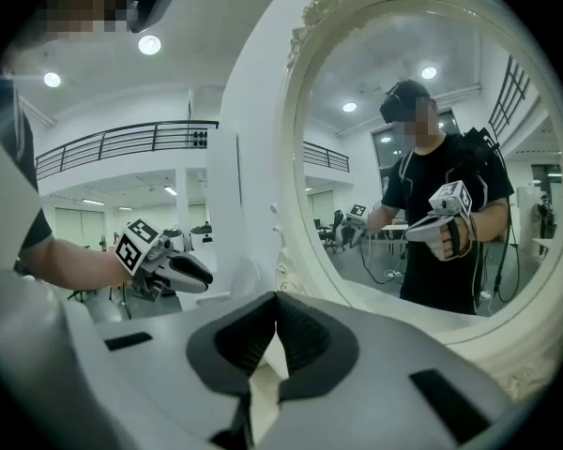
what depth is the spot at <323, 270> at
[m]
0.283
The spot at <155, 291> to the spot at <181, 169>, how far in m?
3.472
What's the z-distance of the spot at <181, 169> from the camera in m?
2.662
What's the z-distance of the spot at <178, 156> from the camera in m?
2.613
